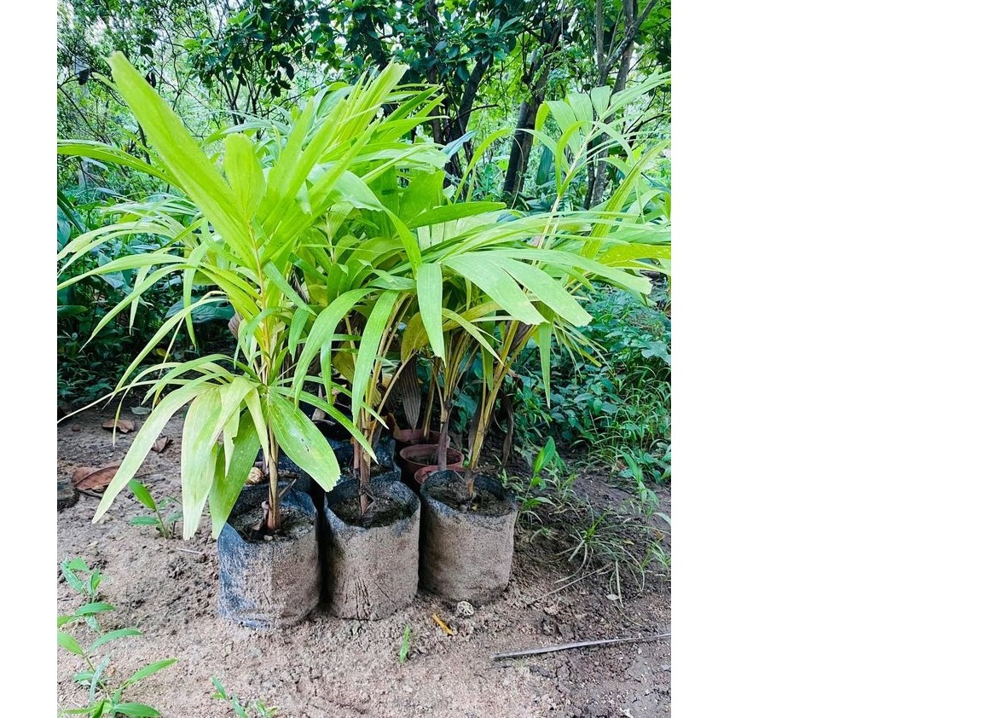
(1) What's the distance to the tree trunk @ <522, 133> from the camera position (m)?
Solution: 2.60
